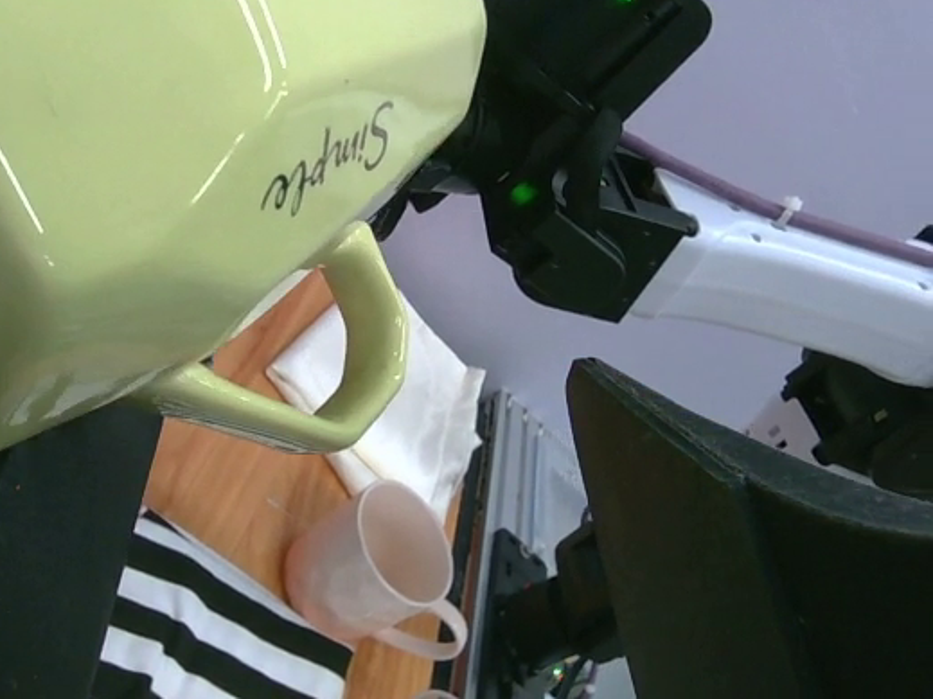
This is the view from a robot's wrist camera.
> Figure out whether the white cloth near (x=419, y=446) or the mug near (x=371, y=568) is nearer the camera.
The mug
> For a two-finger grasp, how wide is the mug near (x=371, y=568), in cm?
10.3 centimetres
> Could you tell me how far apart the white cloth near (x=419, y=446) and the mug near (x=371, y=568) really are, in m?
0.239 metres
